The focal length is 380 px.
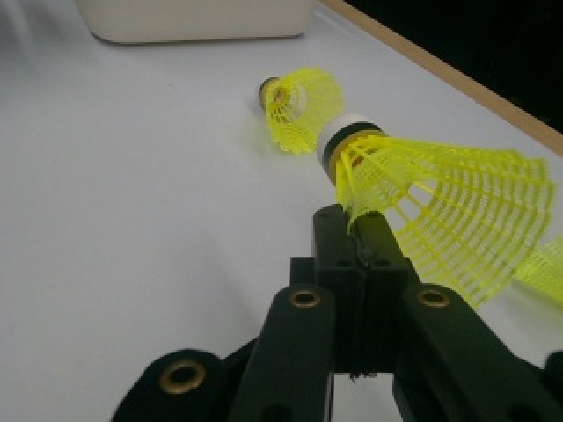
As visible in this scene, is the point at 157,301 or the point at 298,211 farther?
the point at 298,211

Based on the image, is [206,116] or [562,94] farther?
[562,94]

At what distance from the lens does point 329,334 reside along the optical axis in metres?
0.062

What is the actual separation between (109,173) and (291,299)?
0.718 ft

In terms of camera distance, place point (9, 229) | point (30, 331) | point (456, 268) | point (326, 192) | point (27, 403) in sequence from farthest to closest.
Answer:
point (326, 192)
point (9, 229)
point (30, 331)
point (27, 403)
point (456, 268)

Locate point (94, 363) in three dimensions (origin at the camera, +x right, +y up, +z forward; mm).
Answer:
(-81, -66, 172)

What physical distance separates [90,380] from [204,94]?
24.5cm

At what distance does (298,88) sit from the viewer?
0.300 meters

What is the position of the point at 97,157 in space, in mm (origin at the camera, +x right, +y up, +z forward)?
(-122, 36, 265)

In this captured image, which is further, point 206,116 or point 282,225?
point 206,116

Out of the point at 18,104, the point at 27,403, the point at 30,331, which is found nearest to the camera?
the point at 27,403

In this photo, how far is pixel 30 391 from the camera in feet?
0.531

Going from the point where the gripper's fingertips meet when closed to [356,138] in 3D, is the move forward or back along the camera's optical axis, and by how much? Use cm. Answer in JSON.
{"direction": "forward", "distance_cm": 2.4}

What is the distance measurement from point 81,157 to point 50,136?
0.107ft

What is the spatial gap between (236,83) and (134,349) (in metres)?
0.258

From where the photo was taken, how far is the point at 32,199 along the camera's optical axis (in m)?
0.232

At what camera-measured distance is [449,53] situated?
143.2 centimetres

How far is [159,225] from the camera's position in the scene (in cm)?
23.0

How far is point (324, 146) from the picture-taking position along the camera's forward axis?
148mm

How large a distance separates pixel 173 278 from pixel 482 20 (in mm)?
1533

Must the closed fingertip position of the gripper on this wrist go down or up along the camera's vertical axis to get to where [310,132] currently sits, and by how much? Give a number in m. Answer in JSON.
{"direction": "up", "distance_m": 0.069}

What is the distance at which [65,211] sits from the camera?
0.751 feet

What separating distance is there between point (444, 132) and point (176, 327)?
29.2 cm

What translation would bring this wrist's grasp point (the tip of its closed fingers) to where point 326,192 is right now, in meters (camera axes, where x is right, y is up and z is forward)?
(0.014, 0.020, 0.158)

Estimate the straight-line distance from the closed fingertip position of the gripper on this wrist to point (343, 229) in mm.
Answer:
15

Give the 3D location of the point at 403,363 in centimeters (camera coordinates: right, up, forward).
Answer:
(2.4, -3.0, 7.3)

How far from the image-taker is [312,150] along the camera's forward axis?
302mm
